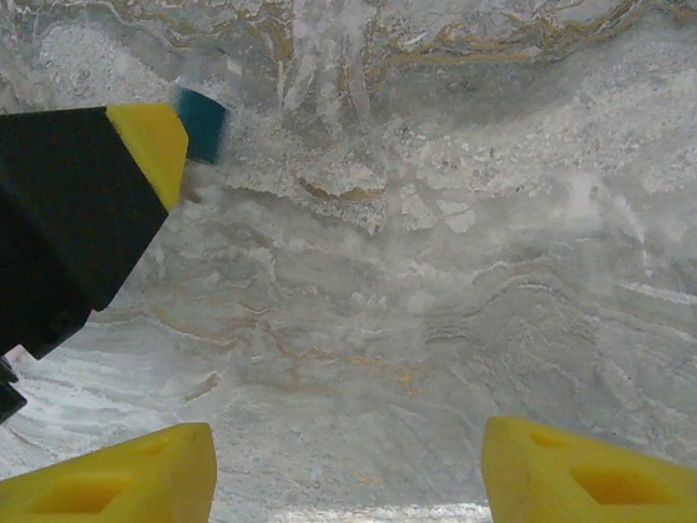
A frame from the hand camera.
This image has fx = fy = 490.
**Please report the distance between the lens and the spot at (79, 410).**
27.1 centimetres

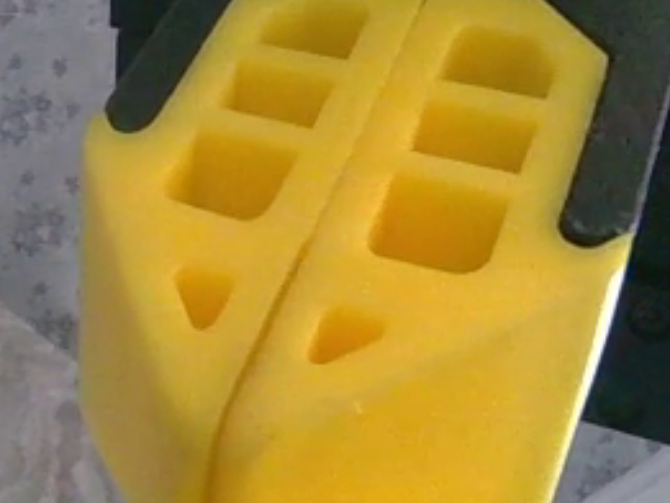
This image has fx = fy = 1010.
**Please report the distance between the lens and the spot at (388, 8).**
10.8 centimetres

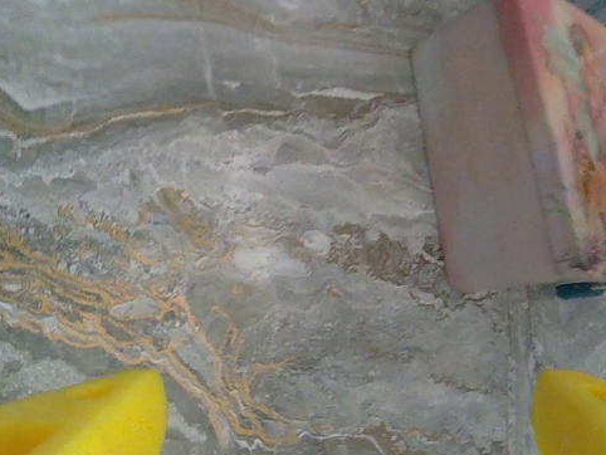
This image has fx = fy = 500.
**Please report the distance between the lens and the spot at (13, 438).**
7.7 centimetres

